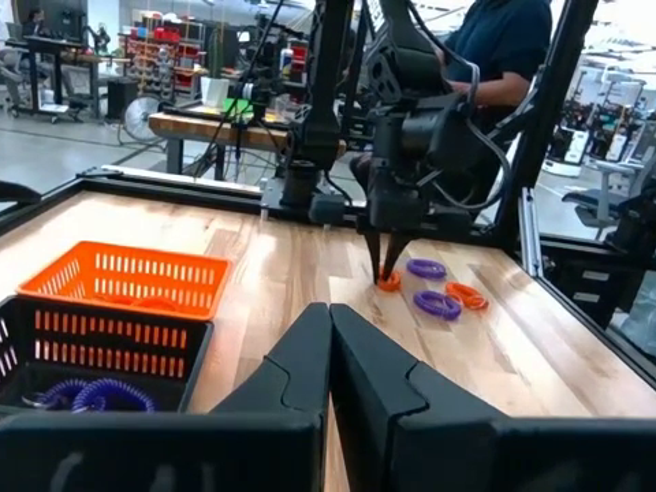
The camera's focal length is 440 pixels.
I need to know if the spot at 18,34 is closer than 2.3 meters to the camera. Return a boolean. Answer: false
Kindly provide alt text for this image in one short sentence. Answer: Robot grippers at a wooden table with coloured rings and plastic baskets.
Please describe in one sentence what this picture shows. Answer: A robotic arm reaches down to coloured rings on a wooden work surface that also holds two plastic baskets, while a person stands behind it in a busy workshop.
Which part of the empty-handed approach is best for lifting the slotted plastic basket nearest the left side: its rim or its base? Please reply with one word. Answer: Rim
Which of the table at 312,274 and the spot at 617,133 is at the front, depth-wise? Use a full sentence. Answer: Of the table at 312,274 and the spot at 617,133, nearest the camera position is the table at 312,274.
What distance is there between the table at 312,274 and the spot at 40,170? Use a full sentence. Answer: The table at 312,274 and the spot at 40,170 are 2.92 meters apart.
